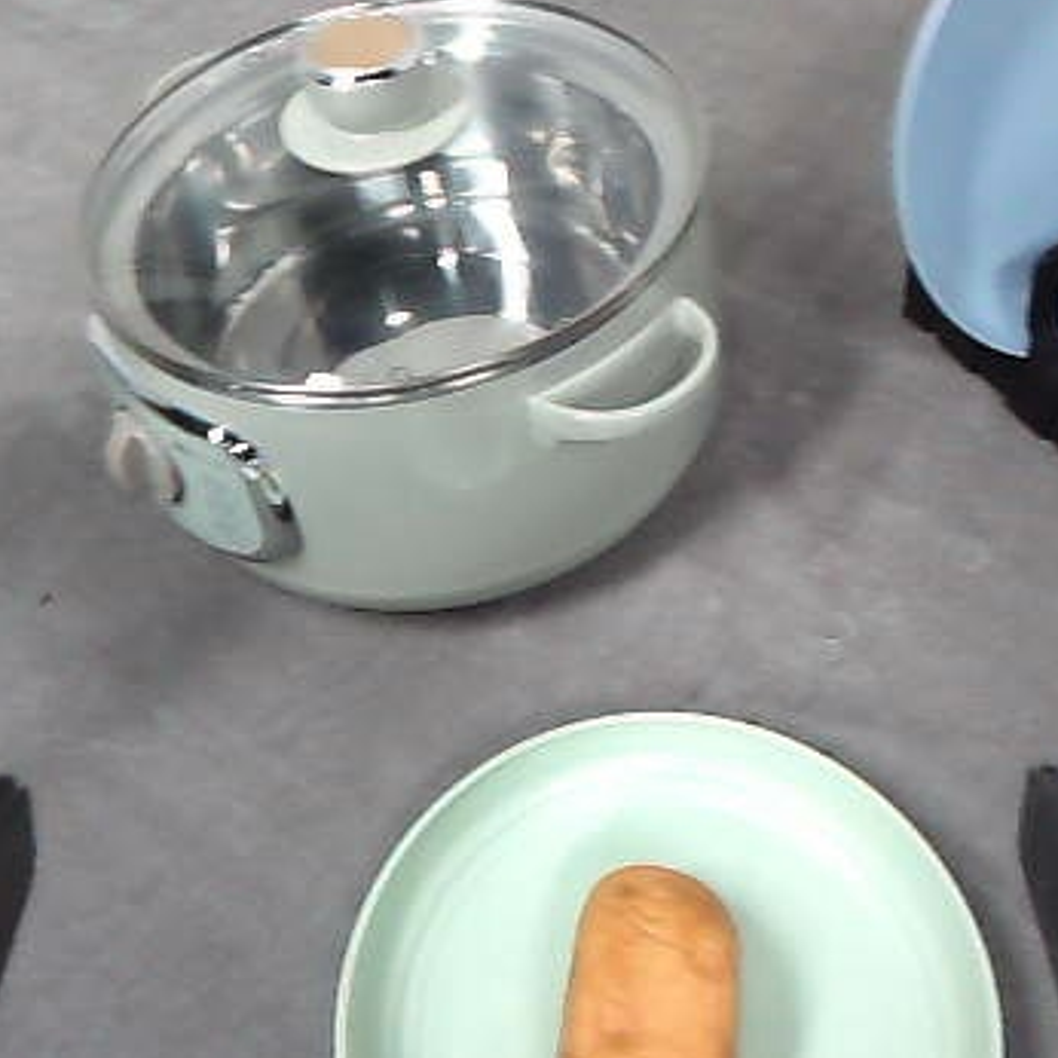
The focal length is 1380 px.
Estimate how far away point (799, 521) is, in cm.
56.8
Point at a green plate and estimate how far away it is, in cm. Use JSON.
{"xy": [873, 1038], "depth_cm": 42.6}
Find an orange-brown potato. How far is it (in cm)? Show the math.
Location: (655, 970)
Edge pixels: (564, 1019), (735, 1032)
Size in the image = √((735 - 564)² + (1032 - 1019)²) = 171 px
Real size ≈ 4.9 cm
Distance = focal length × real size / size in the image = 1380 × 4.9 / 171 = 39.5 cm
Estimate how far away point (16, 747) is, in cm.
54.1
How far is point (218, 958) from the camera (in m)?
0.48
